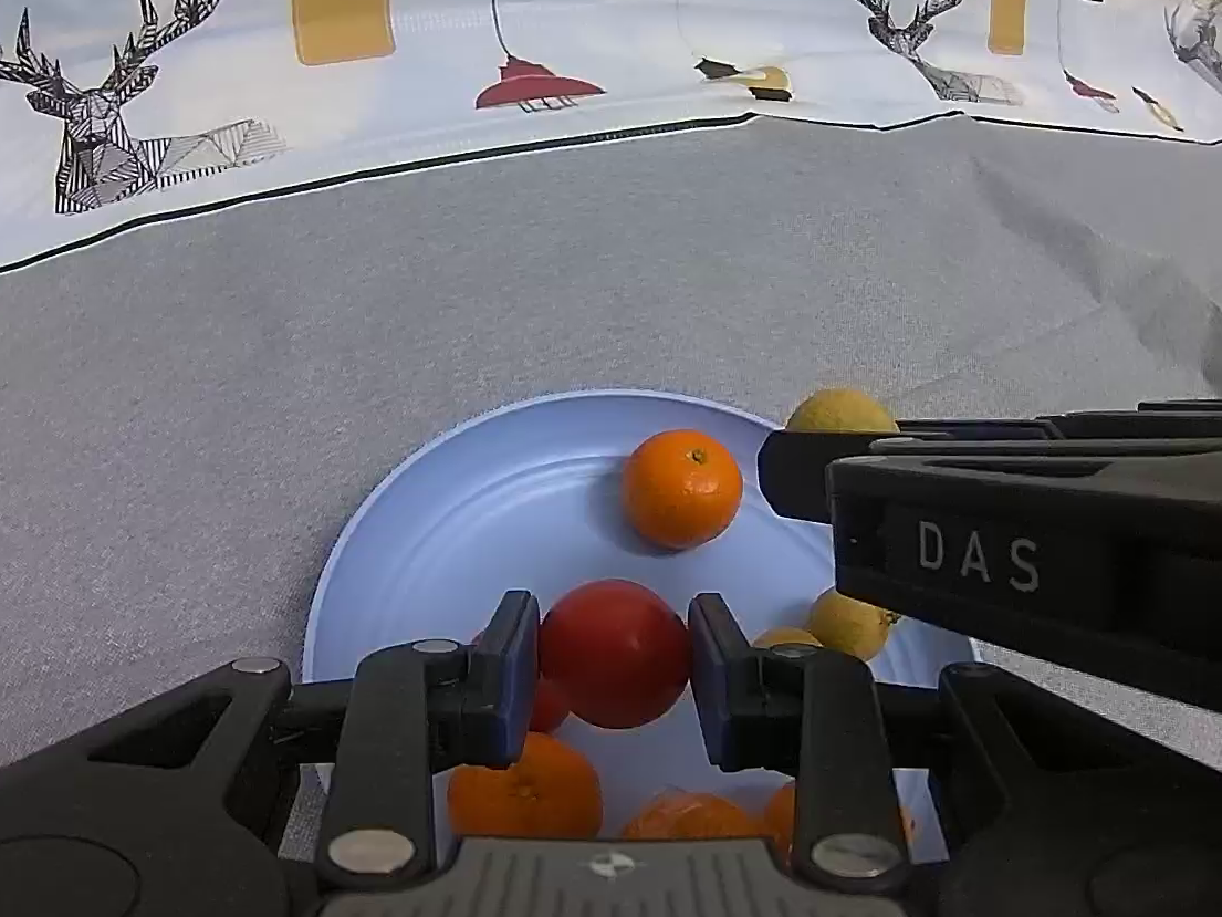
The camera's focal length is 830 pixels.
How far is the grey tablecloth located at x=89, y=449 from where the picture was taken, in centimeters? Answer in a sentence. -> Relative to the camera, the grey tablecloth located at x=89, y=449 sits at a depth of 25.5 cm.
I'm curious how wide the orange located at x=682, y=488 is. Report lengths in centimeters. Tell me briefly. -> The orange located at x=682, y=488 has a width of 4.0 cm.
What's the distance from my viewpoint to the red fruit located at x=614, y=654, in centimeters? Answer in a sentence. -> The camera sees the red fruit located at x=614, y=654 at a depth of 14.0 cm.
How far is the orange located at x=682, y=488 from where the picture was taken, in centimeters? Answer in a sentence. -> The camera sees the orange located at x=682, y=488 at a depth of 26.3 cm.
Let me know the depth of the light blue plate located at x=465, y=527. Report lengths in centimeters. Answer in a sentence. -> The distance between the lens and the light blue plate located at x=465, y=527 is 26.1 cm.
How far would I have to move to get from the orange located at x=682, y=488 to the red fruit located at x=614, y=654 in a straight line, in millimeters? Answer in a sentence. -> The distance of the orange located at x=682, y=488 from the red fruit located at x=614, y=654 is about 126 mm.
